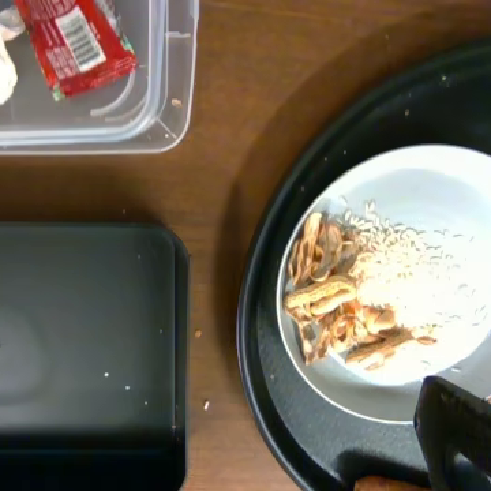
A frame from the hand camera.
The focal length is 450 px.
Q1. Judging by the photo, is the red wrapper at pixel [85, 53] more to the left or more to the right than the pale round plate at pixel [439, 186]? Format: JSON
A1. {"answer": "left"}

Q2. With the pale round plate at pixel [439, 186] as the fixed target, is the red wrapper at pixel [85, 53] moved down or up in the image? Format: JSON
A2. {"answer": "down"}

